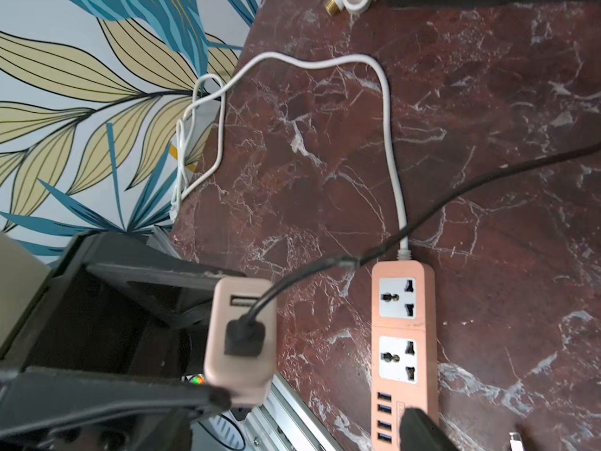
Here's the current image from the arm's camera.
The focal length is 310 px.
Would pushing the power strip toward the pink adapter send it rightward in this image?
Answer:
No
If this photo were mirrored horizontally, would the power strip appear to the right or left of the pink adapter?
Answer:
Left
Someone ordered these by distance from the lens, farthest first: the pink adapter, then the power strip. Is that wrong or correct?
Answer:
Wrong
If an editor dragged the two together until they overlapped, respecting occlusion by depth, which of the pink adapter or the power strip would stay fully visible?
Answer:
The pink adapter
